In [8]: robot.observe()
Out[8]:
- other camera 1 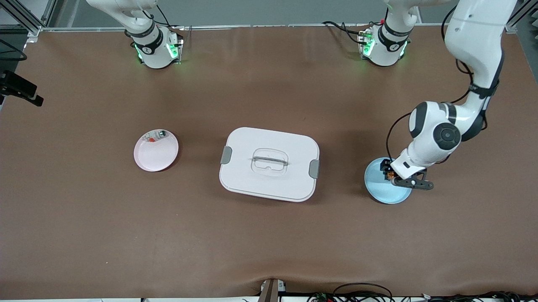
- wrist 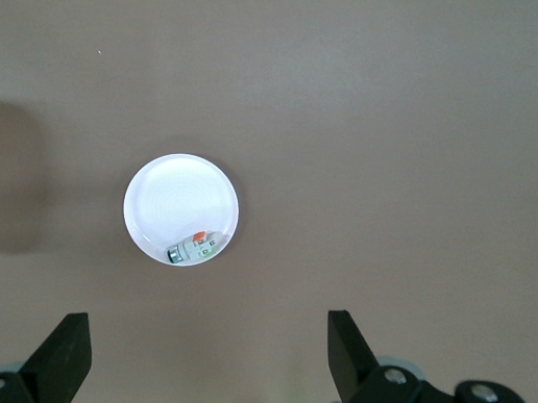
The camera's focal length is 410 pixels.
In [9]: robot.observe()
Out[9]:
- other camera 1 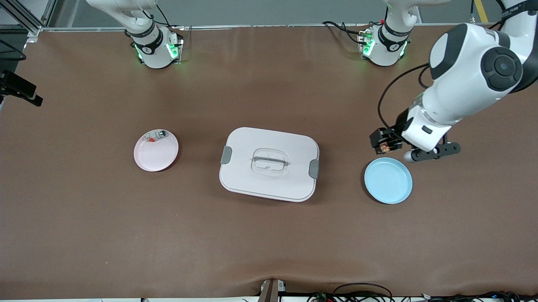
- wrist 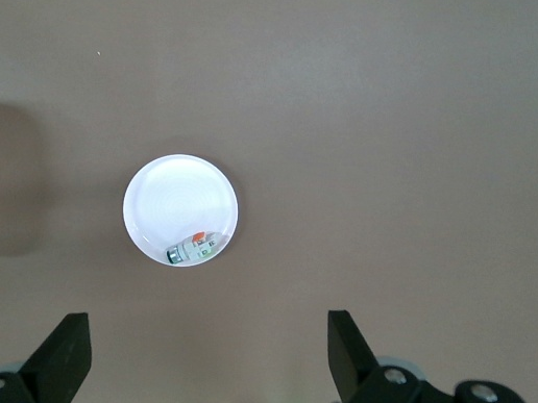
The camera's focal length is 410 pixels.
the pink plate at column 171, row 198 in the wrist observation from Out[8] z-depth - 65.5 cm.
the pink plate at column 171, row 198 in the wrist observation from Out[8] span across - 18.4 cm.
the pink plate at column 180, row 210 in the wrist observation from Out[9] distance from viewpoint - 65.9 cm.
